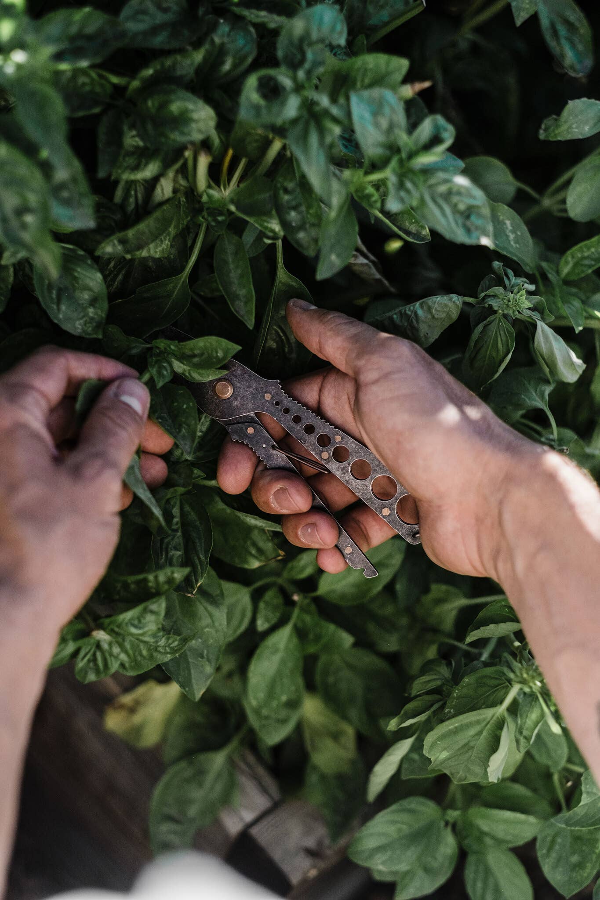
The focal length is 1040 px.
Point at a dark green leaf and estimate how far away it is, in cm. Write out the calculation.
Location: (205, 632)
Edge pixels: (190, 698), (209, 569)
Apparent span = sqrt((209 - 190)**2 + (698 - 569)**2) = 130 px
Physical span ~ 5.9 cm
Depth = focal length * physical span / apparent span = 1040 * 5.9 / 130 = 47.2 cm
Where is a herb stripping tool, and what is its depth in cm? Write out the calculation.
Location: (311, 436)
Edge pixels: (164, 333), (419, 540)
Apparent span = sqrt((419 - 164)**2 + (540 - 333)**2) = 328 px
Physical span ~ 15.3 cm
Depth = focal length * physical span / apparent span = 1040 * 15.3 / 328 = 48.5 cm
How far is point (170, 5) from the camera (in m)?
0.382
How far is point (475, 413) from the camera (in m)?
0.466
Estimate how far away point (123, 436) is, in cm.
39.2
